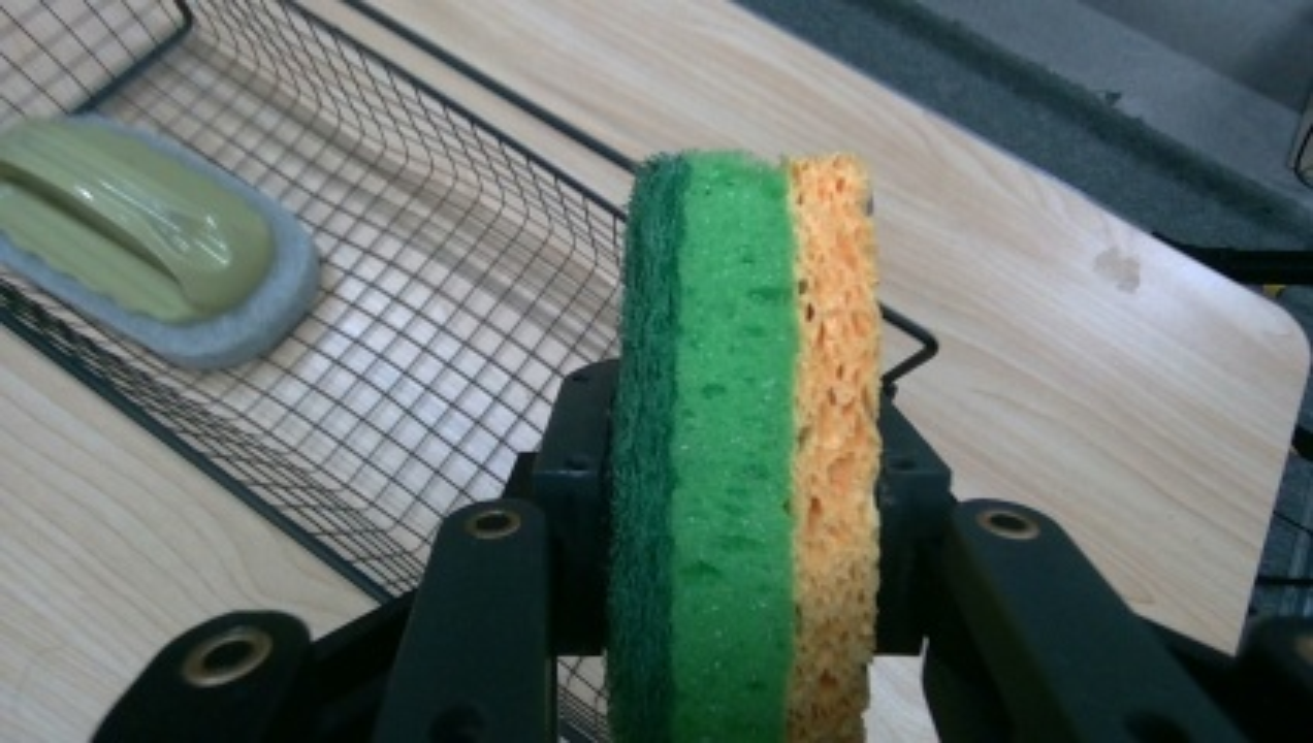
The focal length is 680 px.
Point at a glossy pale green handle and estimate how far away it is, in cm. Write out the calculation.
Pixel: (165, 215)
Endpoints: (93, 284), (159, 154)
Size in pixels = sqrt((159 - 93)^2 + (284 - 154)^2) = 146 px
Physical size ≈ 5.8 cm
Depth = focal length * physical size / size in pixels = 680 * 5.8 / 146 = 27.0 cm
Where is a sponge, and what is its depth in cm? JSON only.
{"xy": [215, 335], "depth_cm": 26.6}
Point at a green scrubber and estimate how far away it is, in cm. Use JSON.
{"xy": [698, 645], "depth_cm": 6.1}
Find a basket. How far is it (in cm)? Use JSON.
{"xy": [363, 431], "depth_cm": 28.0}
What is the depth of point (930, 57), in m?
1.178
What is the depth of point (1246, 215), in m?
1.137
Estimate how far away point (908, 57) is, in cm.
117.5
